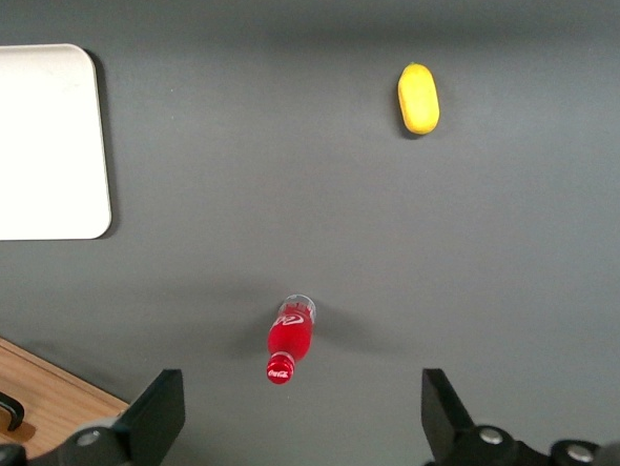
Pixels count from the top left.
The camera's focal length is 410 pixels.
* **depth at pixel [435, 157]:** 556 mm.
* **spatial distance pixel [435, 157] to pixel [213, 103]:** 315 mm.
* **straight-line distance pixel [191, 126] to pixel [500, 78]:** 426 mm.
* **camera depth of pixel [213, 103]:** 563 mm.
